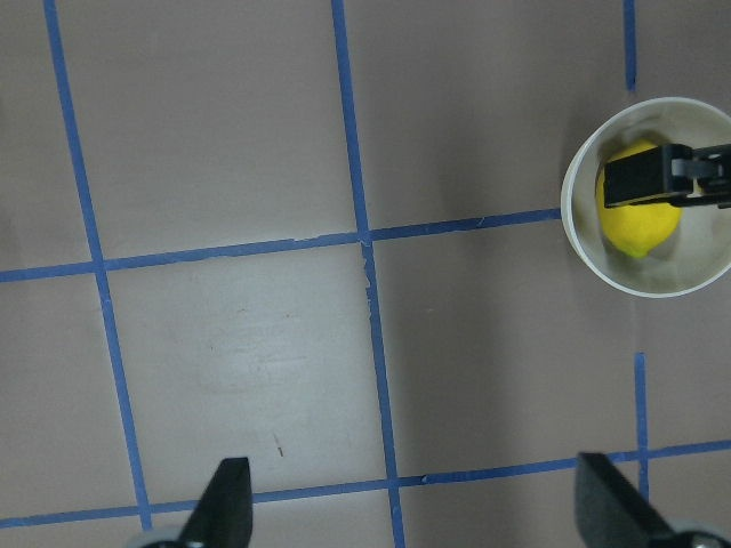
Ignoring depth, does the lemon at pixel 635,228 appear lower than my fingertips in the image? No.
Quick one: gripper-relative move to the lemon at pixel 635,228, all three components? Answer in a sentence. Head 196 millimeters right, 65 millimeters up and 269 millimeters forward.
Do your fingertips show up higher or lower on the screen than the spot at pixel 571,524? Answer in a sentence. The fingertips are higher in the frame.
